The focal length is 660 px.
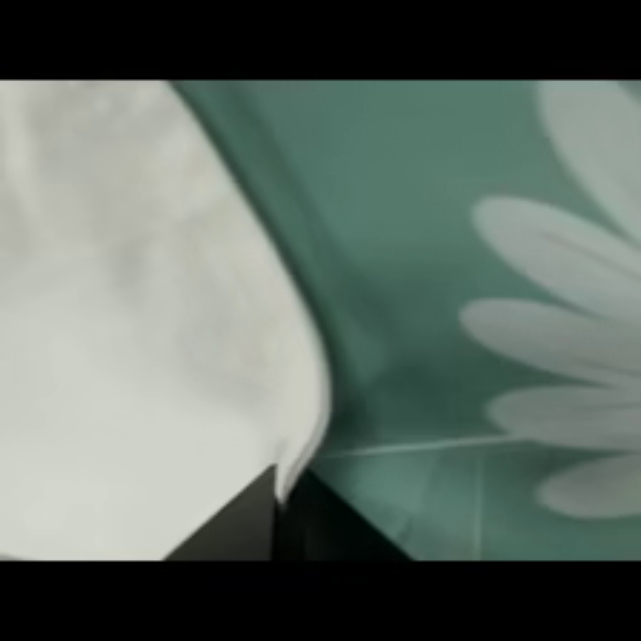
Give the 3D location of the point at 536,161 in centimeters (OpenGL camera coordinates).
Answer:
(4.5, 3.4, -11.5)

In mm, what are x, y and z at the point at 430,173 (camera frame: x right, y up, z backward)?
(29, 35, -126)

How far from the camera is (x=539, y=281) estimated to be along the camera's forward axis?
127mm

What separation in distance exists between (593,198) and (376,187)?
4.1cm

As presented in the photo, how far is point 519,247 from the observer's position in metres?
0.125

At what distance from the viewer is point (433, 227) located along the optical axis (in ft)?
0.434

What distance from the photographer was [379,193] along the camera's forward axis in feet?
0.441

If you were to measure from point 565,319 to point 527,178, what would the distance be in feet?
0.096

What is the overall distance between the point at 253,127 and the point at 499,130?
2.05 inches

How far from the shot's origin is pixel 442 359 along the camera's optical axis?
15.0 cm

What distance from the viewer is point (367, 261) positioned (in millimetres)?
145

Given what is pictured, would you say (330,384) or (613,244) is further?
(330,384)

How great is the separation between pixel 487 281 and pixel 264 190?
53 mm

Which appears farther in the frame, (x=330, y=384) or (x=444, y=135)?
(x=330, y=384)

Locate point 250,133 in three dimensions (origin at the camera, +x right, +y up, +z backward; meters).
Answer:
(-0.006, 0.049, -0.143)

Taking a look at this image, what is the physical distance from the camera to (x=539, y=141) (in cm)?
11.3

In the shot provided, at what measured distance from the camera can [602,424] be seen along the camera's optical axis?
0.453 ft

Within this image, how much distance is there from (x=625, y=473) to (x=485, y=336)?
0.140 feet

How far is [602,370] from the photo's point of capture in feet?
0.429

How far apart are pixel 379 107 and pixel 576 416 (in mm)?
76
